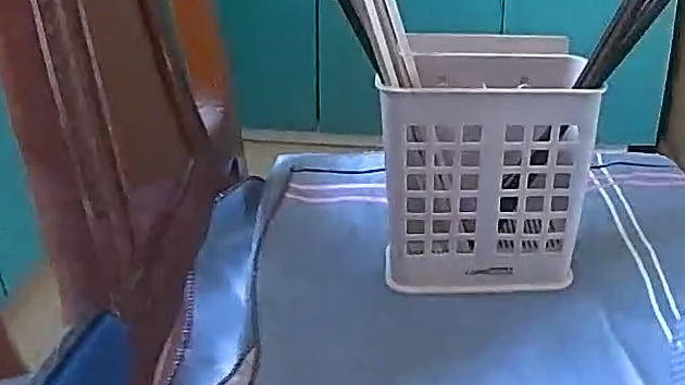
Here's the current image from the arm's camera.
### Find the true width of the white basket at pixel (488, 153). (in inches) Just the number.
5.3

### Estimate how far from the lens the white basket at pixel (488, 153) is. (in inches) Just the number.
16.7

### What's the distance to the black chopstick at pixel (361, 30) from the camera position? (in inches) Just the number.
15.3

